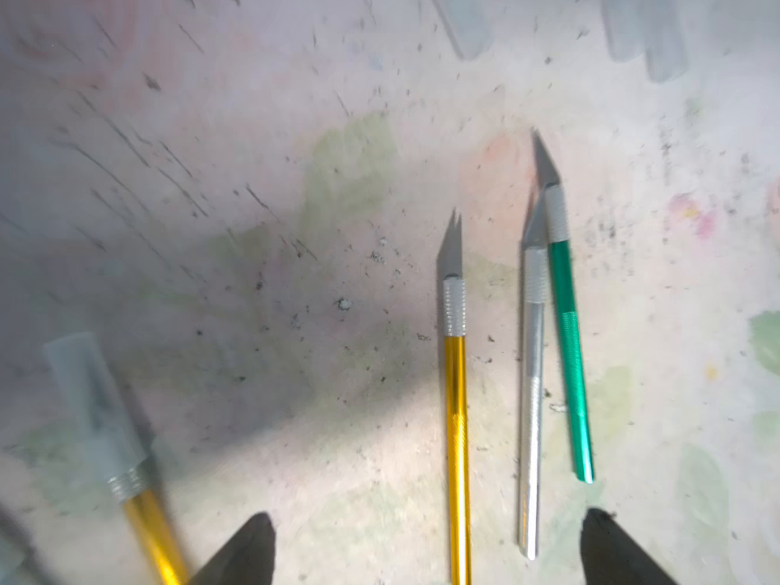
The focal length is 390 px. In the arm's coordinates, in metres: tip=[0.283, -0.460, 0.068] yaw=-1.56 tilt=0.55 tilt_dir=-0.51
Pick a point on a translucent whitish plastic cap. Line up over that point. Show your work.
Translucent whitish plastic cap: at (87, 386)
Going straight down, the gripper lands at: (389, 442)
Offset right in the image ≈ -0.091 m
Offset up in the image ≈ 0.025 m
Image right, in the arm's axes = (cos(yaw), sin(yaw)) = (cos(-1.56), sin(-1.56)) = (0.011, -1.000)
Image up, in the arm's axes = (-sin(yaw), cos(yaw)) = (1.000, 0.011)
Move = offset right * image right + offset up * image up = -0.091 * (0.011, -1.000) + 0.025 * (1.000, 0.011) = (0.024, 0.091) m
Goal = tip + move = (0.283, -0.460) + (0.024, 0.091) = (0.307, -0.369) m
Length of the move = sqrt(0.024^2 + 0.091^2) = 0.094 m
Lined up before moving (within 0.02 m)? 0.094 >= 0.02, so no
